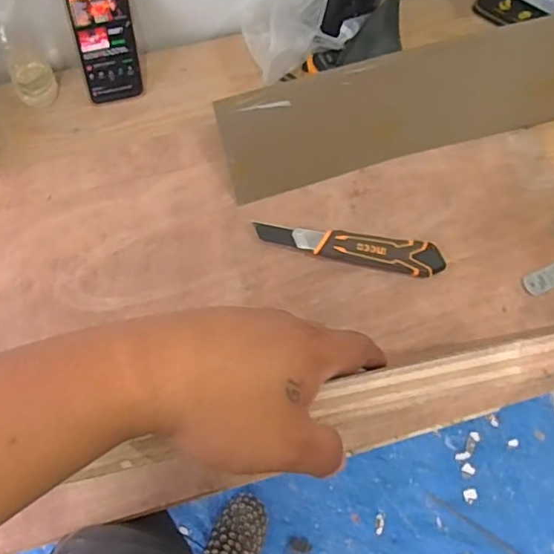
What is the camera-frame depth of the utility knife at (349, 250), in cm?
70.5
